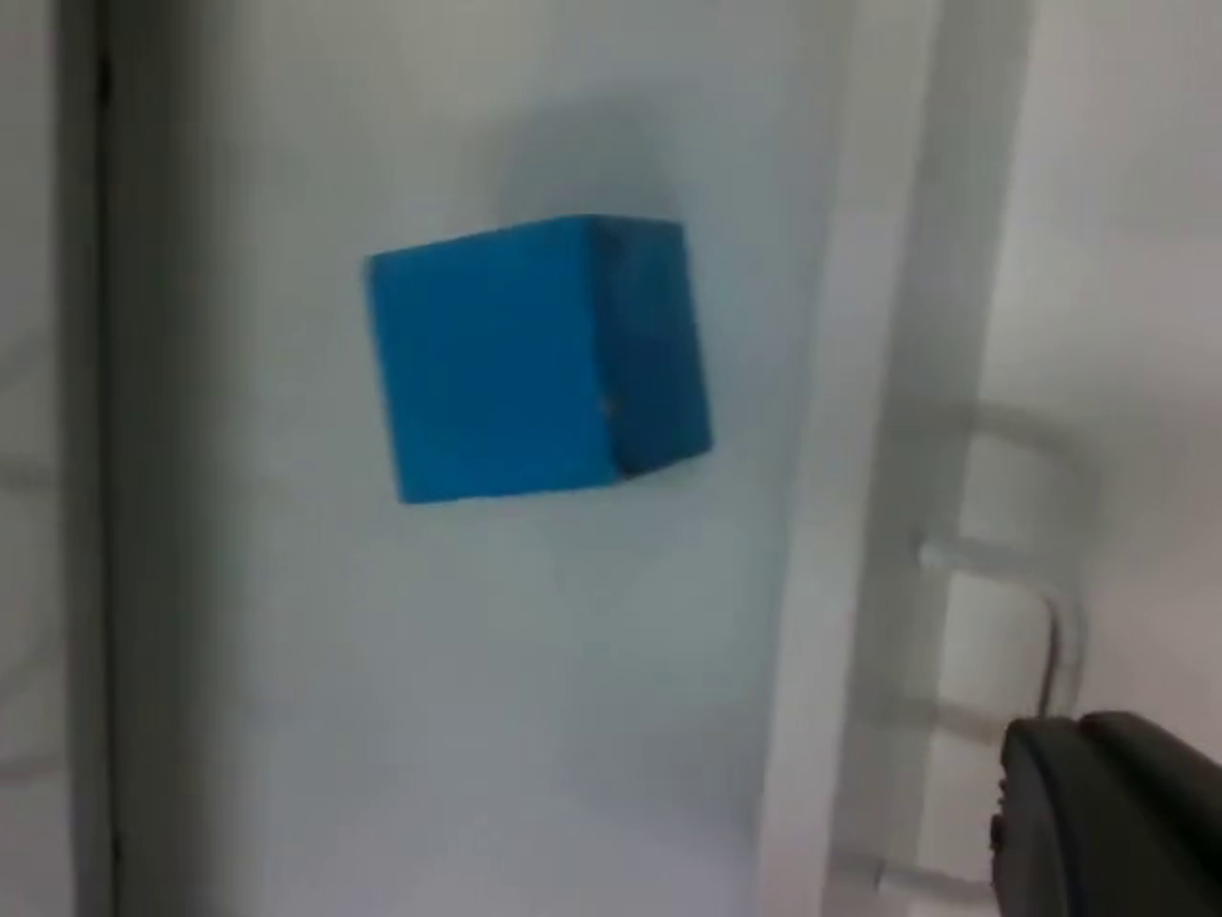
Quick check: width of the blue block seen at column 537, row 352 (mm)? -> The blue block seen at column 537, row 352: about 69 mm.
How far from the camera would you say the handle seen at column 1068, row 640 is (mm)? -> It's roughly 224 mm from the lens.
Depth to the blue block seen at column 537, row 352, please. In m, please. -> Somewhere near 0.222 m.
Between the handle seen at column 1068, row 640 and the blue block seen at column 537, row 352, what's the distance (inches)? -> 4.5 in
